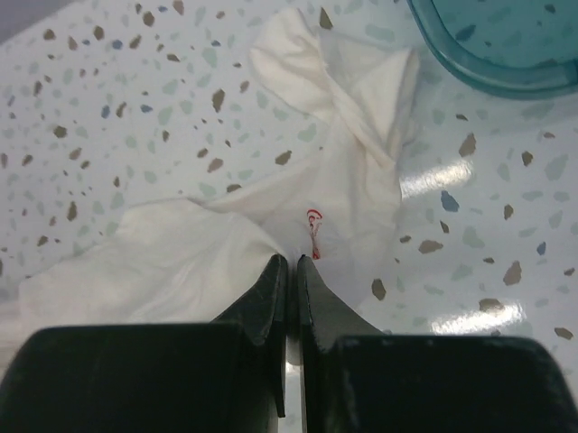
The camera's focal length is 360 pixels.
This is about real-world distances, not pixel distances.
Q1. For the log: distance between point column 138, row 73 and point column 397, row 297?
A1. I'd say 14.9 inches.

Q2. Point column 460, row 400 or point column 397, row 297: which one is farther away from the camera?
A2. Looks like point column 397, row 297.

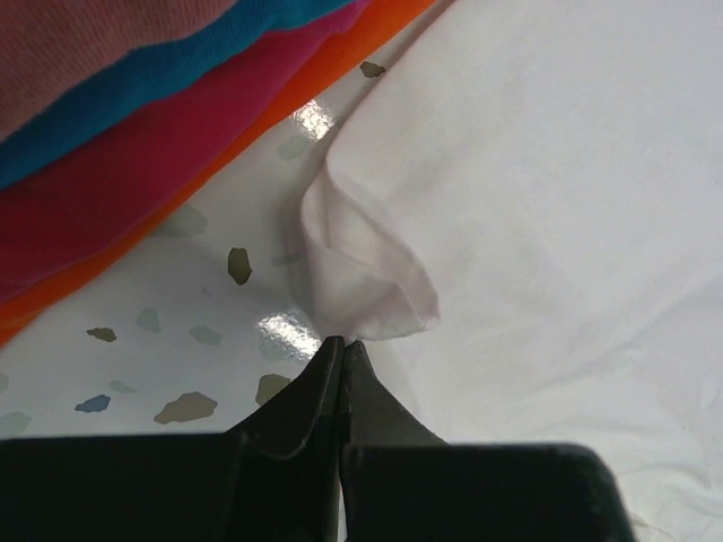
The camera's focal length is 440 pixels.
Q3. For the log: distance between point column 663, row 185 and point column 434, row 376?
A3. I'd say 5.8 inches.

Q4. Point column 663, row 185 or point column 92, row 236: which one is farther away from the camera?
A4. Looks like point column 663, row 185.

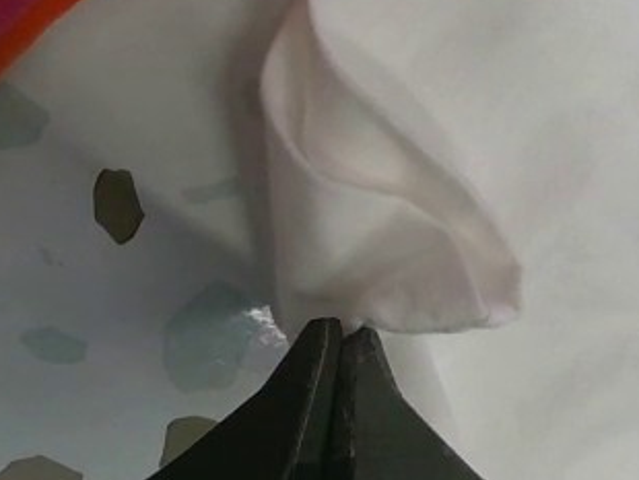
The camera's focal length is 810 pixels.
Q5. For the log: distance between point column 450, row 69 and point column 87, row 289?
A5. I'd say 3.1 inches.

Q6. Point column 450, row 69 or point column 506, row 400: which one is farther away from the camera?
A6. Looks like point column 506, row 400.

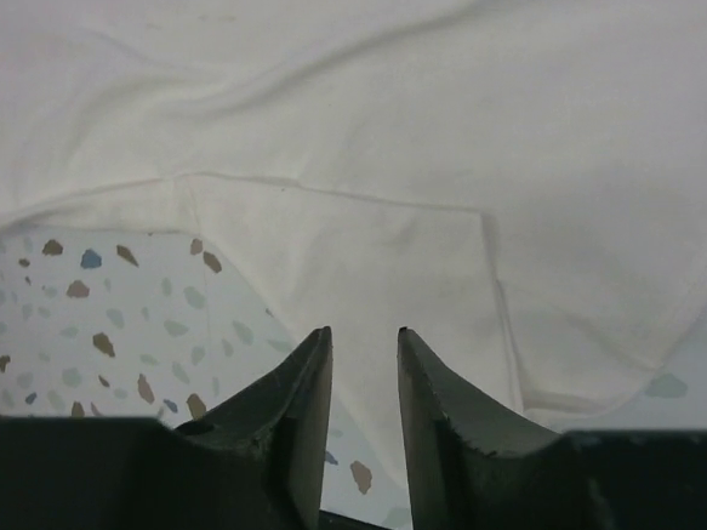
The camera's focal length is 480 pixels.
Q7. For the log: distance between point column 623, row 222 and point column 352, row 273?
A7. I'd say 4.8 inches.

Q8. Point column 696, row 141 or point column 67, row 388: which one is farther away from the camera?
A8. Looks like point column 67, row 388.

